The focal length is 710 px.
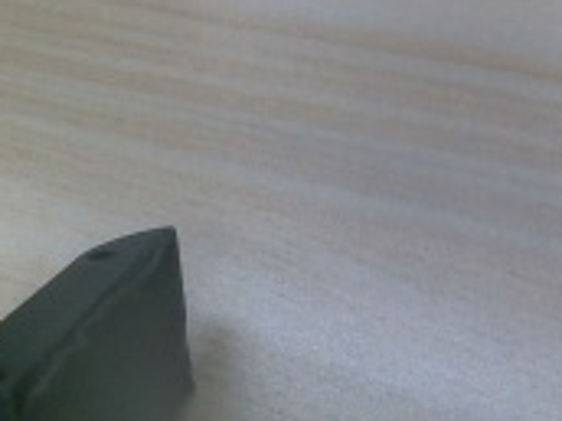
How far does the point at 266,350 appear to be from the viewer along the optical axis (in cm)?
10.6

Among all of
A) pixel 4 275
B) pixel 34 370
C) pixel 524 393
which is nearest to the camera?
pixel 34 370

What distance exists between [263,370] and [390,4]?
75 millimetres

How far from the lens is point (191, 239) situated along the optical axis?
0.118 metres

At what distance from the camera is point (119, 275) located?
0.079 m

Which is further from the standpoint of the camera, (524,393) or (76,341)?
(524,393)

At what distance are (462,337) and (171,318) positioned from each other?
0.043m

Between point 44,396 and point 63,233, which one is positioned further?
point 63,233

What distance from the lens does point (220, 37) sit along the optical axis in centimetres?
13.9

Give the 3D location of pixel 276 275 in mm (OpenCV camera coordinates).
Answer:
(0, 10, 112)

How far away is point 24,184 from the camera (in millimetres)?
128

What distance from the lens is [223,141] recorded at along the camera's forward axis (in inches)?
4.98

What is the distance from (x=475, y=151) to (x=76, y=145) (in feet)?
0.225

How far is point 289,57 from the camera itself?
13.4cm

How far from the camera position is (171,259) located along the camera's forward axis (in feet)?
0.282

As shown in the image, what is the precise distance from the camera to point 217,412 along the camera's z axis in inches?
4.05

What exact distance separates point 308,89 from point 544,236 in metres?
0.050

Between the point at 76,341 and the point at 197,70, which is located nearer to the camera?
the point at 76,341

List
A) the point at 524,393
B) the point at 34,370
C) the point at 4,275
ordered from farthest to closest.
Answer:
the point at 4,275 → the point at 524,393 → the point at 34,370

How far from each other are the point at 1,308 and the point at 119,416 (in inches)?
1.88

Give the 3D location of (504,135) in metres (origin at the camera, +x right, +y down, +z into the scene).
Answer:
(0.039, -0.013, 0.118)

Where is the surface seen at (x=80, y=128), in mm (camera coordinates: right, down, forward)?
(-34, -14, 132)
